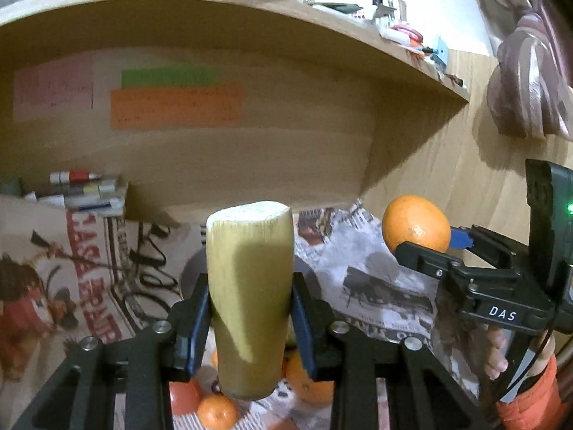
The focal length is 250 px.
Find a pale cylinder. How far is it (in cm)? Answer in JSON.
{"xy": [250, 239], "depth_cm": 9.0}
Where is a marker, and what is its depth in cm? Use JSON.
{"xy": [61, 177], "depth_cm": 29.2}
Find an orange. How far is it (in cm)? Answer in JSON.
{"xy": [412, 219], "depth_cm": 15.5}
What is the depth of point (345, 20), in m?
0.151
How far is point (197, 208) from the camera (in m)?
0.433
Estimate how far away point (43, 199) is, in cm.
21.7
